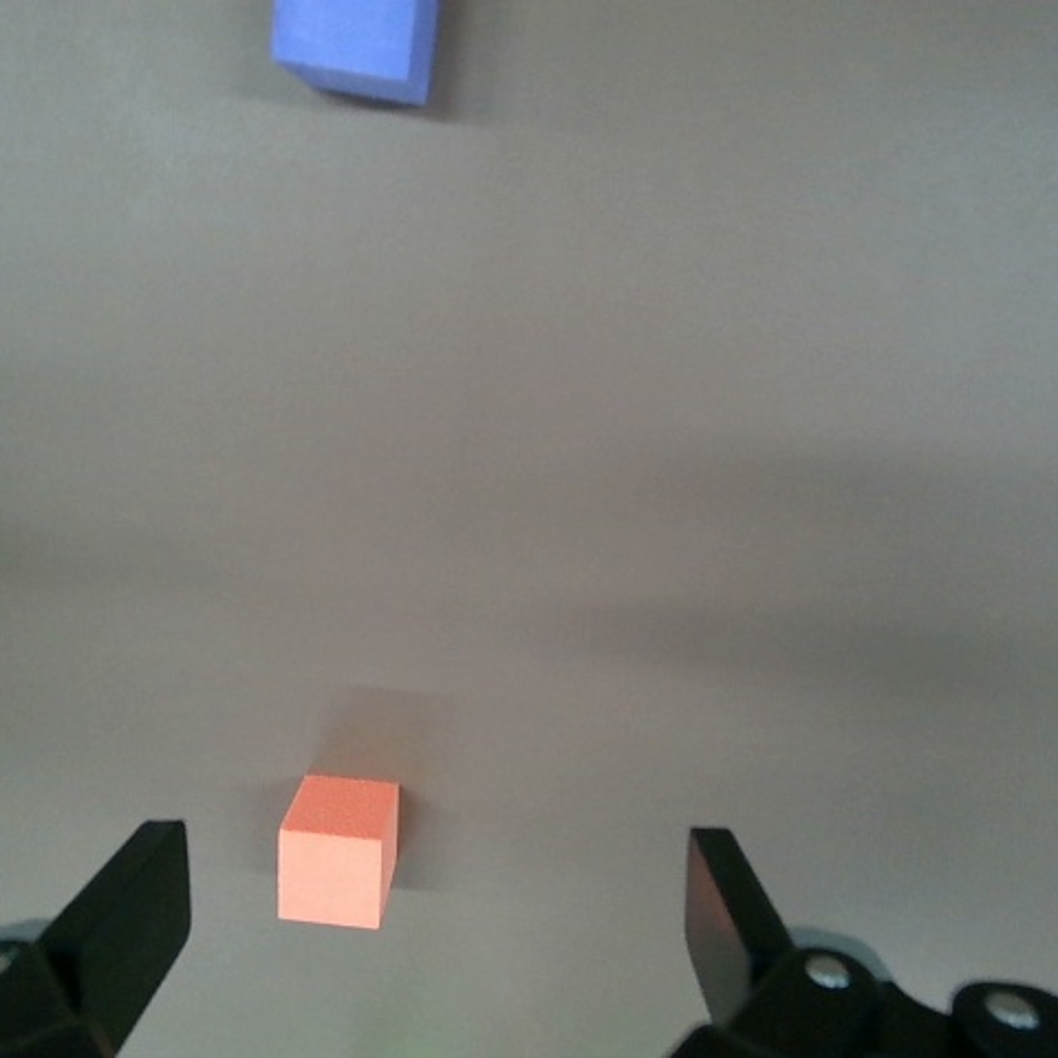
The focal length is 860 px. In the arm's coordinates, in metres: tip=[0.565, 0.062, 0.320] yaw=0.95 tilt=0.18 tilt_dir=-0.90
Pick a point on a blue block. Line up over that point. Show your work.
Blue block: pixel (347, 45)
Spot straight below the gripper: (504, 472)
Error right in the picture ≈ -0.065 m
Error up in the picture ≈ 0.201 m
Picture right, in the arm's axes = (cos(yaw), sin(yaw)) = (cos(0.95), sin(0.95)) = (0.582, 0.813)
Picture up, in the arm's axes = (-sin(yaw), cos(yaw)) = (-0.813, 0.582)
Move = error right × picture right + error up × picture up = -0.065 × (0.582, 0.813) + 0.201 × (-0.813, 0.582) = (-0.201, 0.064) m
New position = tip + move = (0.565, 0.062) + (-0.201, 0.064) = (0.364, 0.126) m
Distance to move = √((-0.201)² + 0.064²) = 0.211 m
Lined up before moving (within 0.02 m)? 0.211 ≥ 0.02, so no
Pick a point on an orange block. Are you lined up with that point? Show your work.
Orange block: pixel (336, 854)
Spot straight below the gripper: (504, 472)
Error right in the picture ≈ -0.096 m
Error up in the picture ≈ -0.213 m
Picture right, in the arm's axes = (cos(yaw), sin(yaw)) = (cos(0.95), sin(0.95)) = (0.582, 0.813)
Picture up, in the arm's axes = (-sin(yaw), cos(yaw)) = (-0.813, 0.582)
Move = error right × picture right + error up × picture up = -0.096 × (0.582, 0.813) + (-0.213) × (-0.813, 0.582) = (0.117, -0.202) m
New position = tip + move = (0.565, 0.062) + (0.117, -0.202) = (0.682, -0.140) m
Distance to move = √(0.117² + (-0.202)²) = 0.233 m
Lined up (within 0.02 m)? 0.233 ≥ 0.02, so no
